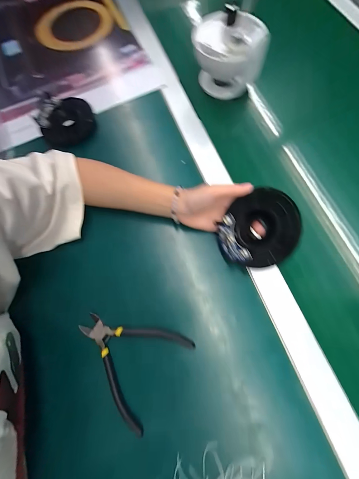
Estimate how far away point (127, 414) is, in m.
0.27
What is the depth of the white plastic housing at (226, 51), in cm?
38.0
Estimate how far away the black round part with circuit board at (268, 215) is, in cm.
27.9
